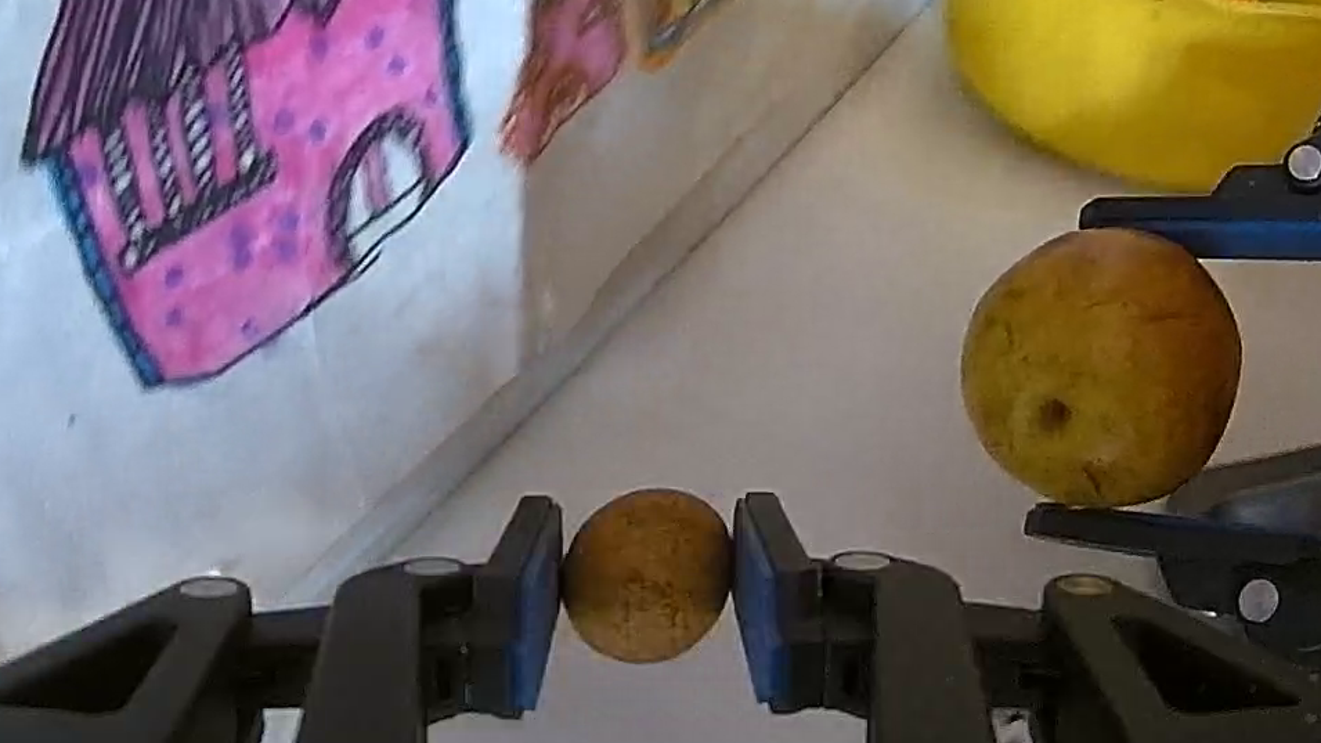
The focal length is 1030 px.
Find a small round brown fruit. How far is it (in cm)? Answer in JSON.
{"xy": [653, 554], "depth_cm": 14.1}
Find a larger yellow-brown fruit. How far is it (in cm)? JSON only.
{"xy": [1100, 372], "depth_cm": 15.3}
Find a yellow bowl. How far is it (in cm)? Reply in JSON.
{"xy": [1146, 78], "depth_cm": 32.8}
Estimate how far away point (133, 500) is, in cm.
12.7
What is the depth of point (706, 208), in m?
0.31
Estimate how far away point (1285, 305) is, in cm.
31.9
